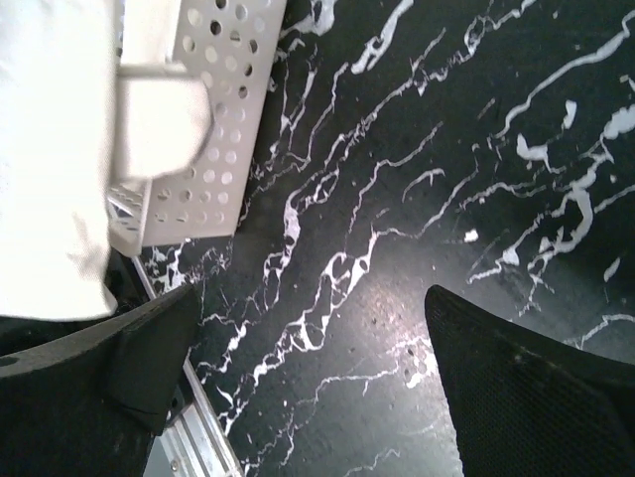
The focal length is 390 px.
How far from the camera would you say pixel column 378, row 208 is?
[A] 464 mm [B] 229 mm [C] 1898 mm [D] 938 mm
B
How far from the camera would you say pixel column 466, row 310 is?
[A] 186 mm [B] 113 mm
B
How far from the camera would you say pixel column 487, row 130 is?
[A] 191 mm [B] 115 mm [C] 317 mm
A
How far from the camera would you say pixel column 235, row 70 is?
[A] 250 mm [B] 785 mm [C] 443 mm
A
How far from the camera would you say pixel column 306, row 72 is?
[A] 489 mm [B] 139 mm [C] 261 mm
C
How far from the camera would you say pixel column 583, row 107 is?
[A] 596 mm [B] 315 mm [C] 1127 mm [D] 166 mm
D
